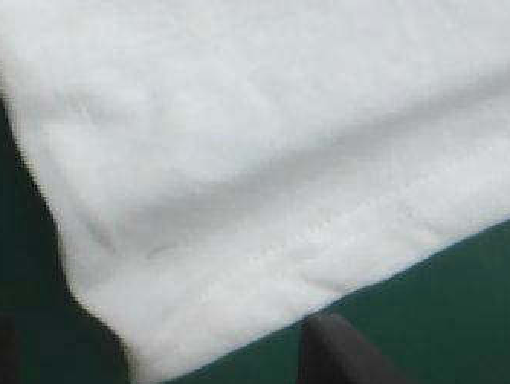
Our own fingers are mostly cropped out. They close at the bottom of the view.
[request] Teleop question: on the wrist feed, do I drive up or down to aim at the cloth at (289,66)?
[reply] Up.
[request] Tell me how much farther the gripper must advance to line up with the cloth at (289,66).
[reply] 6.3 centimeters.
[request] How far should you strafe to line up with the cloth at (289,66)?
[reply] Right by 2.8 centimeters.
